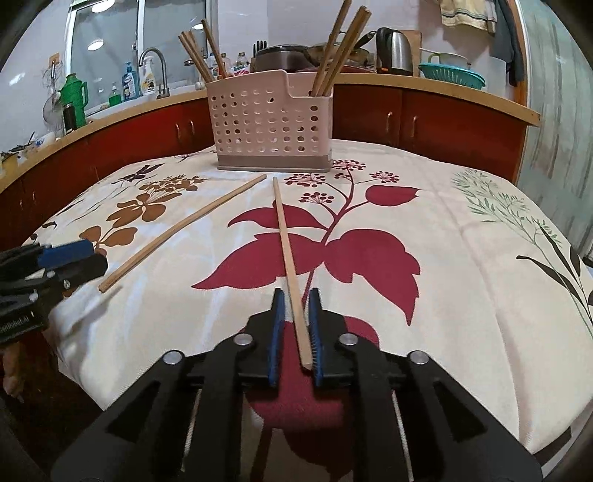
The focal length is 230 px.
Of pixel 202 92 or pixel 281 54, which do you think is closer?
pixel 202 92

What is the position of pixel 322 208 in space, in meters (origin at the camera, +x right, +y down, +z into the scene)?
(0.025, -0.030, 0.223)

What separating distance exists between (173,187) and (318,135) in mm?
225

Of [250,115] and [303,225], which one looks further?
[250,115]

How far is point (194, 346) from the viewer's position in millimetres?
107

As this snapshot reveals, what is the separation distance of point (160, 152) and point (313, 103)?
76.6 centimetres

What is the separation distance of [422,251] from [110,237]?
32.0cm

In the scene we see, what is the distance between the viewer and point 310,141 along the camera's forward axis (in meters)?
0.285

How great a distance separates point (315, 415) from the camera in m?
0.077

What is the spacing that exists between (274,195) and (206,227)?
0.085m

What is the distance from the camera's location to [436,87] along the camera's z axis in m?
0.428

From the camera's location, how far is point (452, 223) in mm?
193

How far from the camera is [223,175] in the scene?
0.323 meters

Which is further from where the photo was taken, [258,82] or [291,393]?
[258,82]

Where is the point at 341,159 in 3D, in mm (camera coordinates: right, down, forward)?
(74, -130, 354)

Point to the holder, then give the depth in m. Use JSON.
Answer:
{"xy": [270, 122], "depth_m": 0.278}

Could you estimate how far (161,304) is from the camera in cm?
13.0

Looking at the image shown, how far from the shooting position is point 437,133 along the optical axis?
50.8 cm
